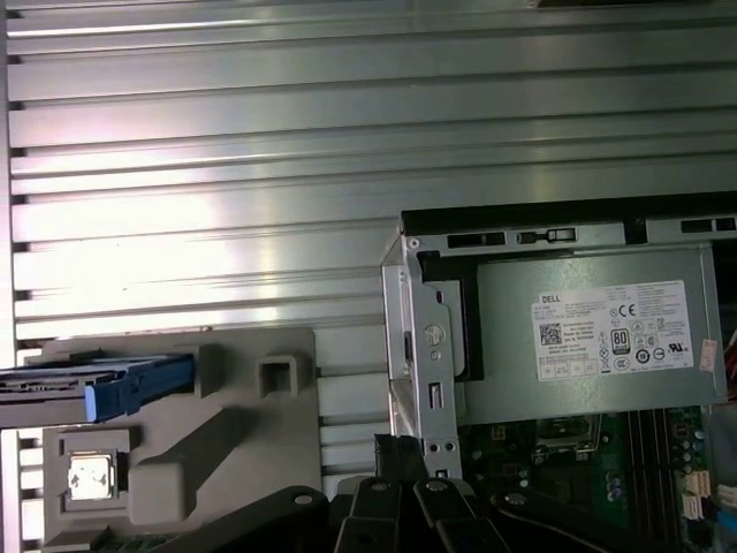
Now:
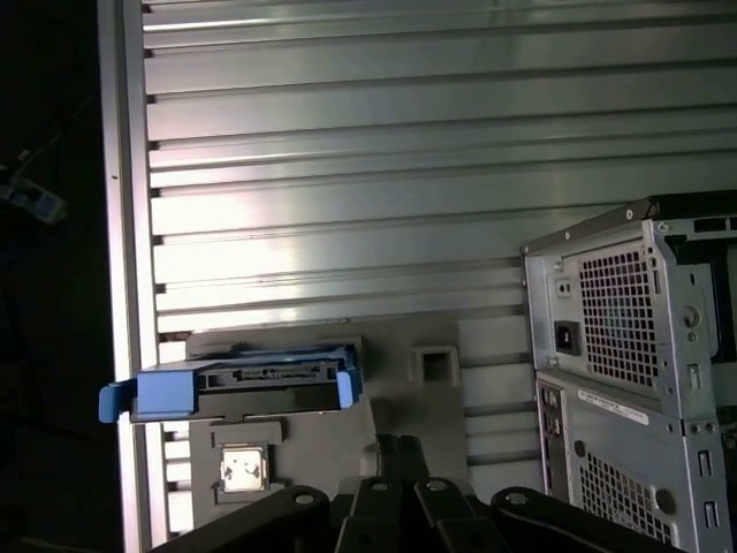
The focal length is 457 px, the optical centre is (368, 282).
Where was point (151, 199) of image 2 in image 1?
[12, 206]
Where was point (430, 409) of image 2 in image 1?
[284, 418]
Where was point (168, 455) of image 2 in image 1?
[23, 462]
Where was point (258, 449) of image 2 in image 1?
[106, 457]
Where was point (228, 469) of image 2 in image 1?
[75, 477]
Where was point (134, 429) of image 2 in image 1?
out of view
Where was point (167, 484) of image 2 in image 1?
[21, 492]
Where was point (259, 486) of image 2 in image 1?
[106, 494]
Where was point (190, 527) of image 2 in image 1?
[42, 535]
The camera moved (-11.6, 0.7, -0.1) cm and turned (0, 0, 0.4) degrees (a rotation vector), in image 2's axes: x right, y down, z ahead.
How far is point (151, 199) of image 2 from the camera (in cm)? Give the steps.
In image 1: (12, 206)
Lens distortion: small
Corrected for the turn = (12, 206) rotated by (0, 0, -0.4) degrees = (11, 208)
Shift in x = 11 − 151 = -140 px
Pixels from centre = 11 − 368 = -357 px
Depth = (focal length × move right − pixels from centre × move ahead) / shift = (457 × (-11.6) − (-357) × (-0.1)) / (-140) = (-5301.2 − 35.7) / (-140) = -5336.9 / (-140) = 38.1 cm
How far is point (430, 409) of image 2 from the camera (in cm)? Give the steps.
In image 1: (284, 418)
Lens distortion: small
Corrected for the turn = (284, 418) rotated by (0, 0, -0.4) degrees = (285, 419)
Shift in x = 285 − 430 = -145 px
Pixels from centre = 285 − 368 = -83 px
Depth = (focal length × move right − pixels from centre × move ahead) / shift = (457 × (-11.6) − (-83) × (-0.1)) / (-145) = (-5301.2 − 8.3) / (-145) = -5309.5 / (-145) = 36.6 cm
